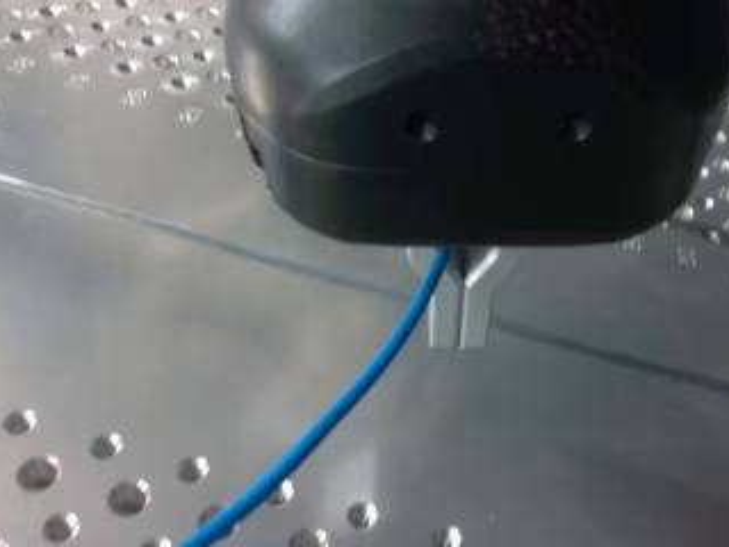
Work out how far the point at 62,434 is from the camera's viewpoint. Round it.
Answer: The point at 62,434 sits 16 cm from the camera.
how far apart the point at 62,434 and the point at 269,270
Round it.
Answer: As the crow flies, the point at 62,434 to the point at 269,270 is 7 cm.
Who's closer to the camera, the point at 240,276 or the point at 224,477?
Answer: Between the point at 240,276 and the point at 224,477, the one that comes first in depth is the point at 224,477.
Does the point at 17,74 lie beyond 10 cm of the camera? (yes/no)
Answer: yes
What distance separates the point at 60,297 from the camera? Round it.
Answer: From the viewpoint of this photo, the point at 60,297 is 19 cm away.
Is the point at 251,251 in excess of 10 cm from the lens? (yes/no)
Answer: yes
